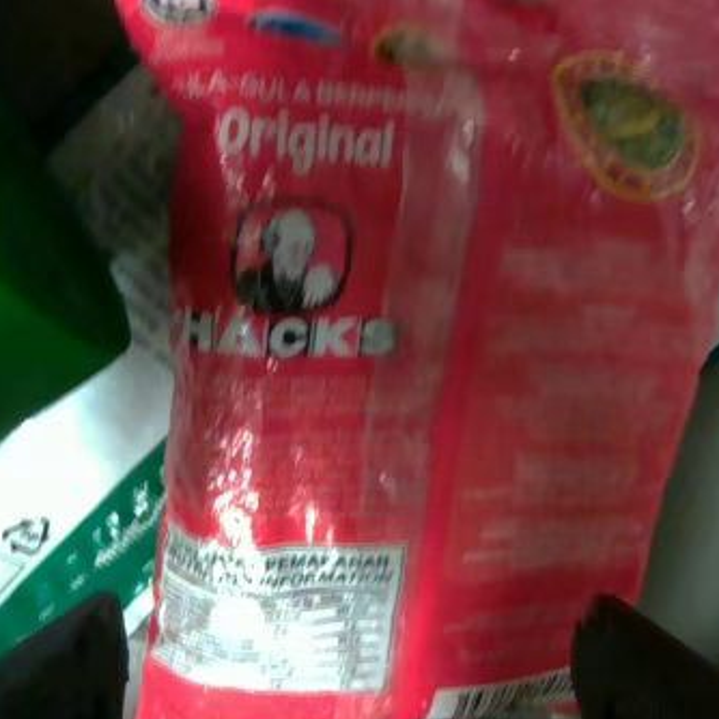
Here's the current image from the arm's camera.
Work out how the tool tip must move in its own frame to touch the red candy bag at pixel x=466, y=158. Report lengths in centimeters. right 1.8 cm, then up 5.7 cm, then forward 3.4 cm
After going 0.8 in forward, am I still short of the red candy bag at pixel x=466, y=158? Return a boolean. true
